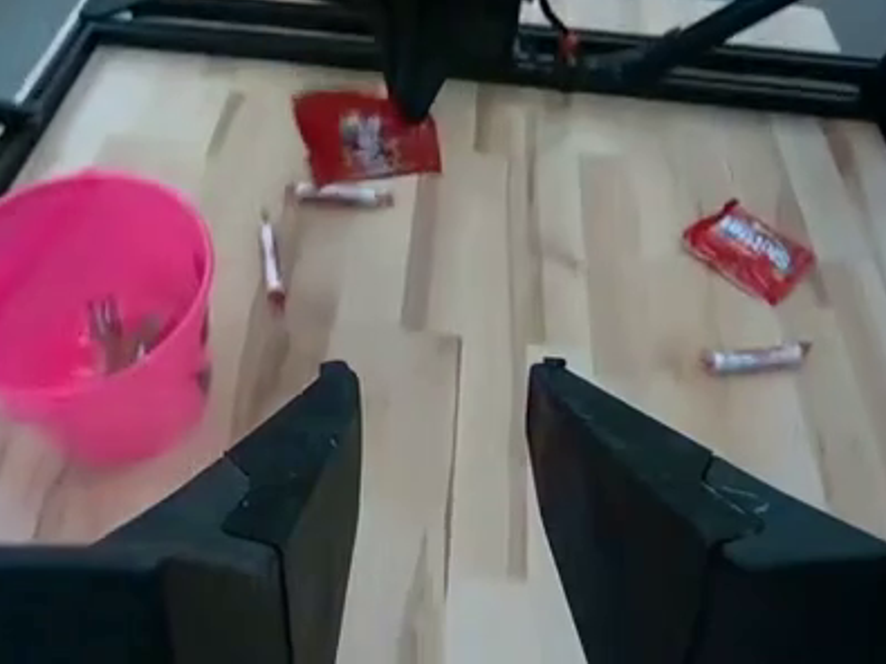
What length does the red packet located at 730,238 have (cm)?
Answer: 7.9
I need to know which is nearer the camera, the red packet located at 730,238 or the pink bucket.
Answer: pink bucket
